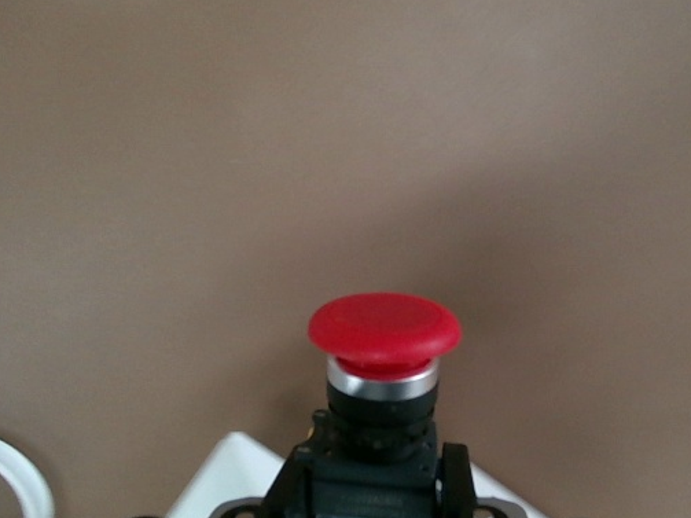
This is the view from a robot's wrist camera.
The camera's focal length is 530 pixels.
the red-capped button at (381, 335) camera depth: 134 mm
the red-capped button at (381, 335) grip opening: 40 mm
